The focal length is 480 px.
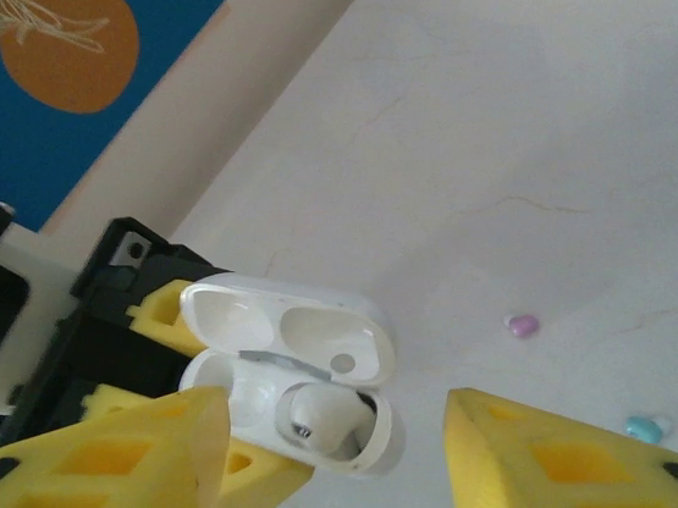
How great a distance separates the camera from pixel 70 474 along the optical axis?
6.3 centimetres

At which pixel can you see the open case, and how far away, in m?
[257,403], 0.118 m

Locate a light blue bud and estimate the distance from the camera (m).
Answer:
[643,429], 0.336 m

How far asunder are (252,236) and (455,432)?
54.4 centimetres

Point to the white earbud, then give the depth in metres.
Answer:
[314, 415], 0.105 metres

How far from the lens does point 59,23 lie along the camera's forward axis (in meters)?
0.540

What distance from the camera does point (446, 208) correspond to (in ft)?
1.625

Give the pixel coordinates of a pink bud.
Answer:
(523, 326)

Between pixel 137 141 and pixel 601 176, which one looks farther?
pixel 137 141

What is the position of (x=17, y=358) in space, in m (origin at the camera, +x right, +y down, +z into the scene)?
(-0.100, 0.033, 0.148)

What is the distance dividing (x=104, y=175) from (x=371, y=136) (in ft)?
1.217

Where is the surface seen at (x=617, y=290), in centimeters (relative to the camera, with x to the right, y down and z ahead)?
(22.3, 2.9, 38.8)

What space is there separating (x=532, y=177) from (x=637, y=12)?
21.2 centimetres

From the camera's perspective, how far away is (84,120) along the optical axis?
60.2 centimetres

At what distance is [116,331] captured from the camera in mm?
154

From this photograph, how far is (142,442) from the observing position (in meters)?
0.070

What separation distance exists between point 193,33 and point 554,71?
0.467m

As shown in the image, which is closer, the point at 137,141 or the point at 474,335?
the point at 474,335

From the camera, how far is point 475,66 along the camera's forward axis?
558 millimetres

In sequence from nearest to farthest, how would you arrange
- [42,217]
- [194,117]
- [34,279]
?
1. [34,279]
2. [42,217]
3. [194,117]

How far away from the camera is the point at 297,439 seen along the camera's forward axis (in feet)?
0.353
